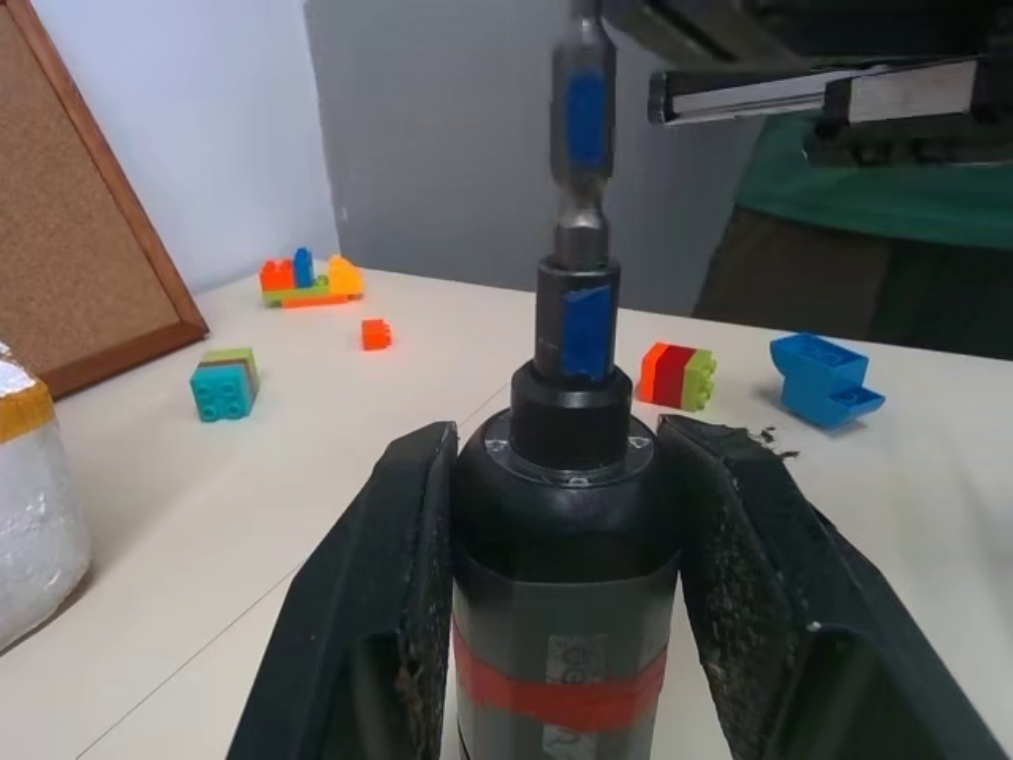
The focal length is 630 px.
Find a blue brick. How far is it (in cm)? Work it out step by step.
Pixel: (223, 395)
Opposite edges: (219, 367), (225, 419)
Size in pixels = √((225 − 219)² + (419 − 367)²) = 52 px
True size ≈ 3.5 cm
Distance = focal length × true size / size in pixels = 630 × 3.5 / 52 = 42.4 cm
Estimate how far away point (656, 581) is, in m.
0.081
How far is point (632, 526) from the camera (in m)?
0.078
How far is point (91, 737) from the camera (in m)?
0.212
